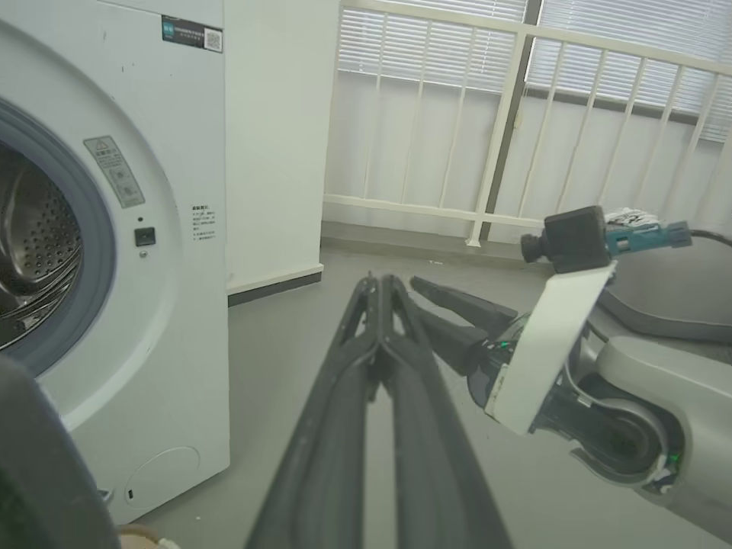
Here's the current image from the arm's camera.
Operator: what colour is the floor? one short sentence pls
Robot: The floor is grey.
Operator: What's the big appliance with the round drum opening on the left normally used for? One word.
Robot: Laundry
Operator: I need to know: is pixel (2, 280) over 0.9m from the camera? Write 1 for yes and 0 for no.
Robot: 0
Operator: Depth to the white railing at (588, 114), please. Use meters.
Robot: 1.32m
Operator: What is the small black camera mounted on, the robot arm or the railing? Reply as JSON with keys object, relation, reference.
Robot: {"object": "small black camera", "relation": "on", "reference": "robot arm"}
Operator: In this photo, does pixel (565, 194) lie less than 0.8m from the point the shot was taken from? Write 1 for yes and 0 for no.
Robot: 0
